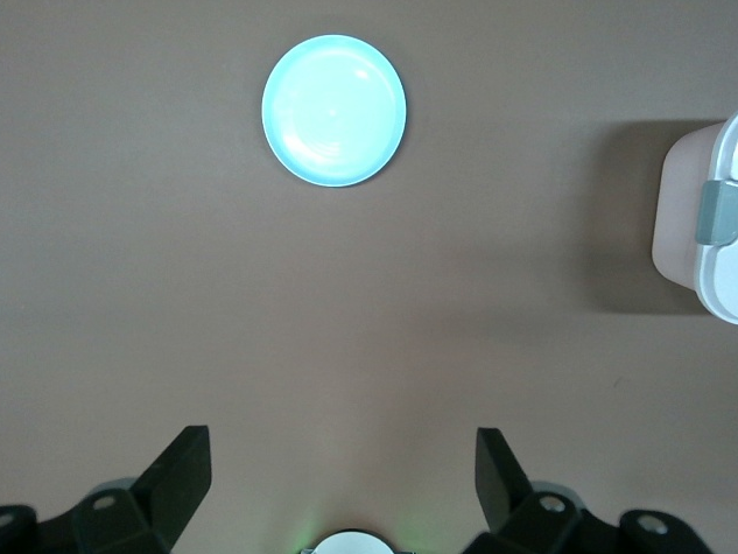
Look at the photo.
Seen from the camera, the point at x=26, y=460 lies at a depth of 71.4 cm.
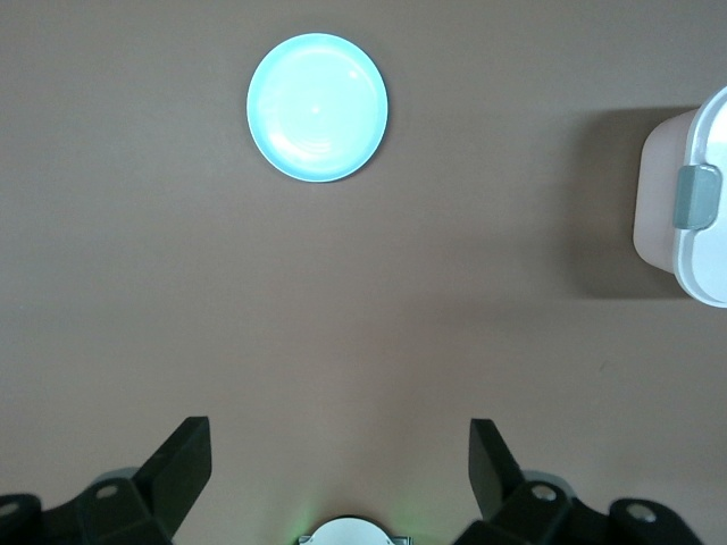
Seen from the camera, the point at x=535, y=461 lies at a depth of 68.2 cm.
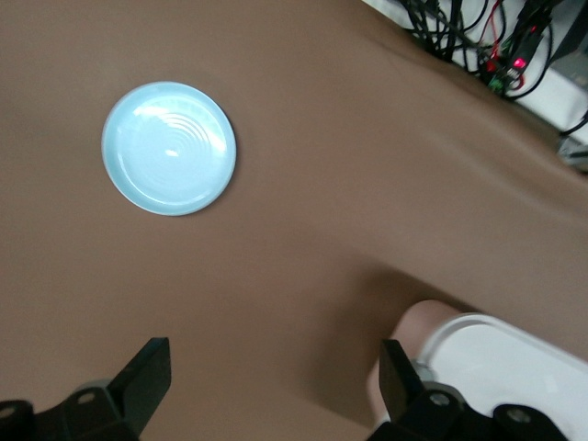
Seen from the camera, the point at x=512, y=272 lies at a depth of 57.2 cm.
